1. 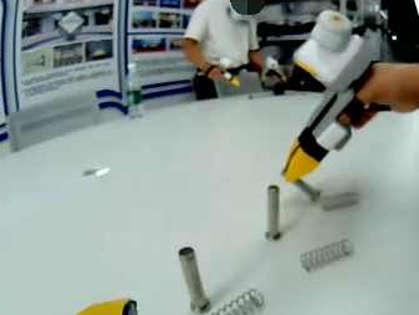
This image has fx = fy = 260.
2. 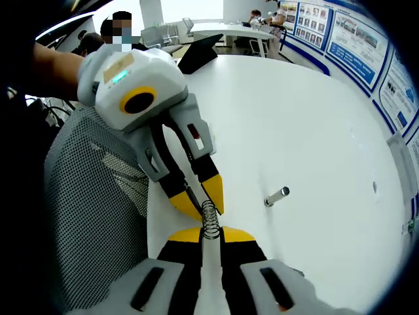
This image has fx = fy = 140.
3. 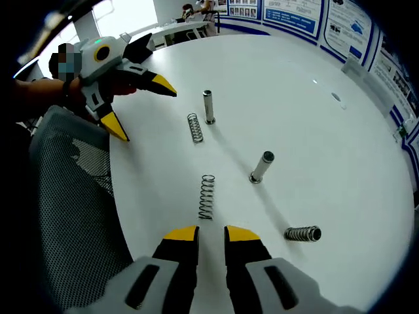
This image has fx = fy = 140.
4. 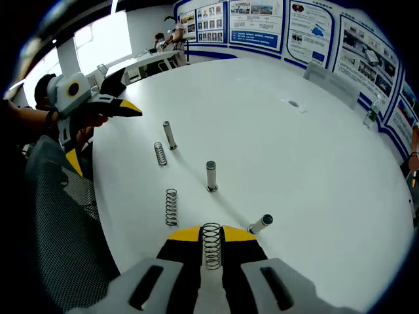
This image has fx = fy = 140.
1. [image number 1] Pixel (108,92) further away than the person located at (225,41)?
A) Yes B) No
A)
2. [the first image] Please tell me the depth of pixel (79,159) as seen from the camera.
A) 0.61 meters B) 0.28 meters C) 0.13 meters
A)
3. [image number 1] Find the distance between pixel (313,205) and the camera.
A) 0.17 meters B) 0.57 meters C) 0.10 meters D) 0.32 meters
D)
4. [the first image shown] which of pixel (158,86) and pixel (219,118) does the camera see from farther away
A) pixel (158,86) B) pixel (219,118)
A)
